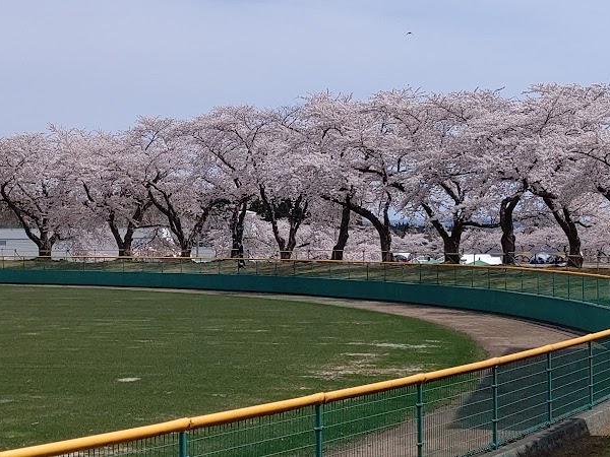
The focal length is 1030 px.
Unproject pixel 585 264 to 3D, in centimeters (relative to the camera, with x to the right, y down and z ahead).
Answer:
(1773, 229, 6560)

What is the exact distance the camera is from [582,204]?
61.2m

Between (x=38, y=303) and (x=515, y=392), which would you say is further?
(x=38, y=303)

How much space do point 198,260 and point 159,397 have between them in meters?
52.7

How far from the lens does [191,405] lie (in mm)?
17634

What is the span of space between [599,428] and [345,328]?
18.8 meters

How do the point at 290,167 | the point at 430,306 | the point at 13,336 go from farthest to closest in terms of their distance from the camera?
1. the point at 290,167
2. the point at 430,306
3. the point at 13,336

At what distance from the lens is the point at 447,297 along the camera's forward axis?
45.5m

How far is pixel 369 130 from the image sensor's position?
6610 centimetres

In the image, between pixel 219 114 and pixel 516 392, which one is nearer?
pixel 516 392

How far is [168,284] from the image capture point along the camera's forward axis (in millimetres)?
63201

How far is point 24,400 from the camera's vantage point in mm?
18179

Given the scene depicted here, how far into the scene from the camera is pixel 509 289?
132ft

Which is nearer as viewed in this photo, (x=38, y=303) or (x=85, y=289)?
(x=38, y=303)

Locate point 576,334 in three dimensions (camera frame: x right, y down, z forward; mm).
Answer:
(8322, 3253, 31702)

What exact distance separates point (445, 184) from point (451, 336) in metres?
30.8

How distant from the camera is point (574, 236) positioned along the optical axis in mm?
56054

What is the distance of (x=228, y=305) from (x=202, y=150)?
33.7 metres

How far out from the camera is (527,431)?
1340cm

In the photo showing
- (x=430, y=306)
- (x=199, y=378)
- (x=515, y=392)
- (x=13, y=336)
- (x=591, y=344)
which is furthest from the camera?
(x=430, y=306)

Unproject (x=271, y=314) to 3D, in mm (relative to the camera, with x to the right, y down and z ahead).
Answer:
(-1297, 3369, 40229)

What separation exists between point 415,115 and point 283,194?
10409mm

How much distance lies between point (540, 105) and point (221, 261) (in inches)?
831
